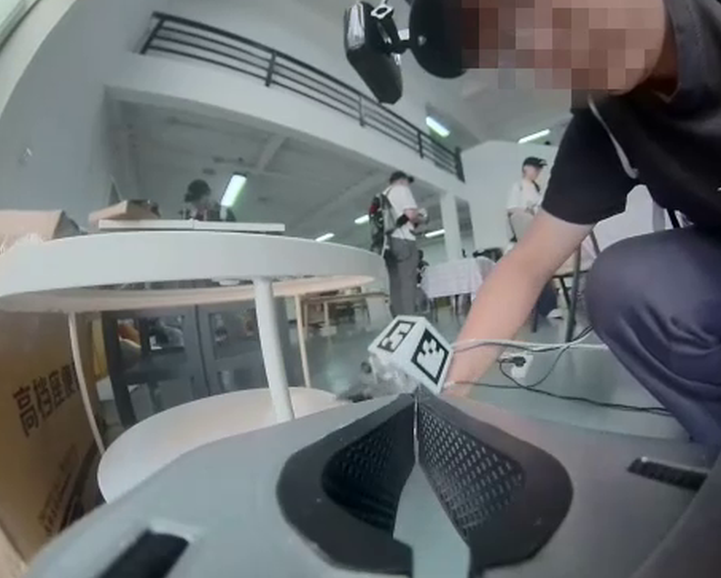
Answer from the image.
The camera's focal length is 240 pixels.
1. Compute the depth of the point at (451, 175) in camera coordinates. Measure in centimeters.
About 430.9 centimeters.
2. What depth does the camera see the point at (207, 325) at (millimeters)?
About 963 millimeters.
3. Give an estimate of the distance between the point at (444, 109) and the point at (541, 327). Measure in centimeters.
About 546.4 centimeters.
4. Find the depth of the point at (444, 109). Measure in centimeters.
About 447.1 centimeters.
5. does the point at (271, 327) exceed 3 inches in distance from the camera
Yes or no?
Yes.
